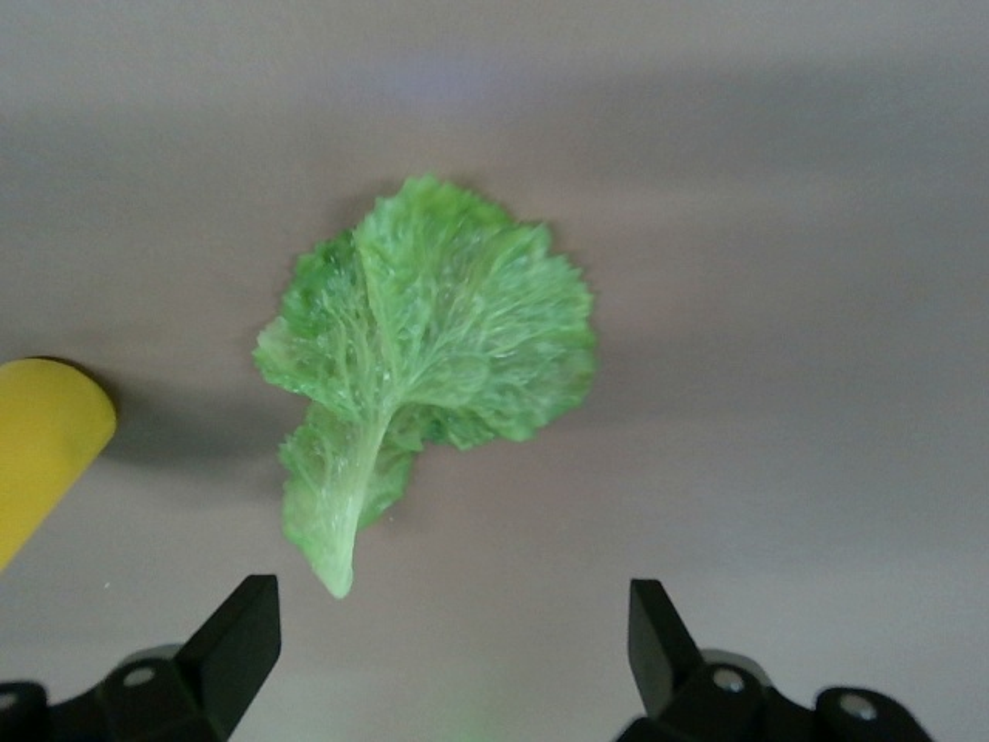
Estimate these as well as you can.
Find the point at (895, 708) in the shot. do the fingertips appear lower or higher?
higher
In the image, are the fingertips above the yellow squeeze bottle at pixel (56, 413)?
no
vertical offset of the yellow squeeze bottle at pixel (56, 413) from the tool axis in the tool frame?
39 mm up
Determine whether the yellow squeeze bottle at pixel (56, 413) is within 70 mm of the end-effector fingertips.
no
